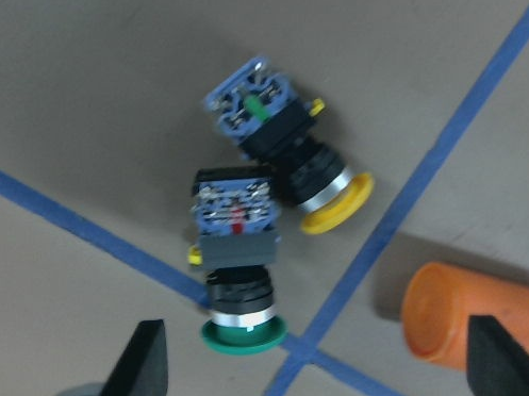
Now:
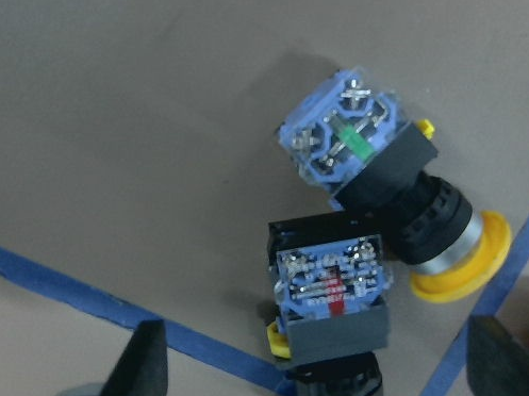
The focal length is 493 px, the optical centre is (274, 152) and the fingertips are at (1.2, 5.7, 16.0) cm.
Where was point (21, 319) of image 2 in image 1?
[5, 224]
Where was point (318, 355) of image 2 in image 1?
[221, 263]
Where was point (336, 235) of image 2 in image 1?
[241, 175]
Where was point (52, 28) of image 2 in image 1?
[45, 9]
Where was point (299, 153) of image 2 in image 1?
[214, 113]
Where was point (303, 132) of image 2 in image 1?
[219, 97]
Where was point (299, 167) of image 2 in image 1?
[213, 123]
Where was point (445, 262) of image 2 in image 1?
[319, 202]
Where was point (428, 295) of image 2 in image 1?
[309, 228]
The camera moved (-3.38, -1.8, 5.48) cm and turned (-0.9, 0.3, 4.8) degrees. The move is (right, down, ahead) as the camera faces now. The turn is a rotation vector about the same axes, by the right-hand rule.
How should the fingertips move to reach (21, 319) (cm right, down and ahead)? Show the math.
Match in image 1: (5, 224)
Lens distortion: small
With the camera's turn undone = (5, 224) rotated by (0.9, -0.3, -4.8) degrees = (9, 239)
Parallax in y = 239 − 319 = -80 px
Pixels from centre = 239 − 152 = 87 px
Depth = (focal length × move down − pixels from centre × move ahead) ÷ parallax = (493 × (-1.8) − 87 × 5.48) ÷ (-80) = (-887.4 − 476.76) ÷ (-80) = -1364.16 ÷ (-80) = 17.1 cm
Right of the camera = (x − centre x) × depth ÷ focal length = (21 − 274) × 17.1 ÷ 493 = -8.8 cm
Down from the camera = (y − centre y) × depth ÷ focal length = (319 − 152) × 17.1 ÷ 493 = 5.8 cm
From the fingertips = (right, down, depth) − fingertips = (-8.8, 5.8, 17.1) − (1.2, 5.7, 16.0) = (-10.0, 0.1, 1.1) cm
Between the fingers? no
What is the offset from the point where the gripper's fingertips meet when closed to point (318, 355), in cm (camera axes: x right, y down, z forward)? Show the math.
Match in image 1: (221, 263)
Lens distortion: small
With the camera's turn undone = (221, 263) rotated by (0.9, -0.3, -4.8) degrees = (228, 259)
Parallax in y = 259 − 355 = -96 px
Pixels from centre = 259 − 152 = 107 px
Depth = (focal length × move down − pixels from centre × move ahead) ÷ parallax = (493 × (-1.8) − 107 × 5.48) ÷ (-96) = (-887.4 − 586.36) ÷ (-96) = -1473.76 ÷ (-96) = 15.4 cm
Right of the camera = (x − centre x) × depth ÷ focal length = (318 − 274) × 15.4 ÷ 493 = 1.4 cm
Down from the camera = (y − centre y) × depth ÷ focal length = (355 − 152) × 15.4 ÷ 493 = 6.3 cm
From the fingertips = (right, down, depth) − fingertips = (1.4, 6.3, 15.4) − (1.2, 5.7, 16.0) = (0.2, 0.6, -0.6) cm
Between the fingers? yes
